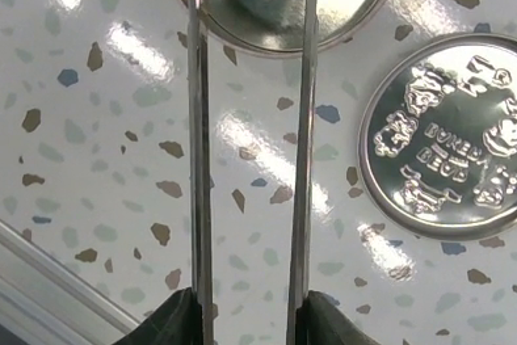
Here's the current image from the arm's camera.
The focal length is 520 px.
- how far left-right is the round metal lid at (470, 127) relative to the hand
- 5.7 in to the right.
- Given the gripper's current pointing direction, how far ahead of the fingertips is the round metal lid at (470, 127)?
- ~7.7 in.
